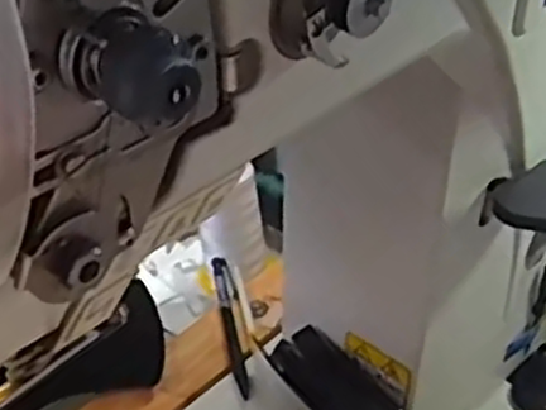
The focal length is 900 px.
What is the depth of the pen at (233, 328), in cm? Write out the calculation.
Edges: (221, 258), (246, 400)
Physical span parallel to the image plane: about 10.2 cm
Span in pixels = sqrt((246 - 221)^2 + (400 - 258)^2) = 144 px
Distance from the camera = focal length * physical span / span in pixels = 900 * 10.2 / 144 = 63.8 cm
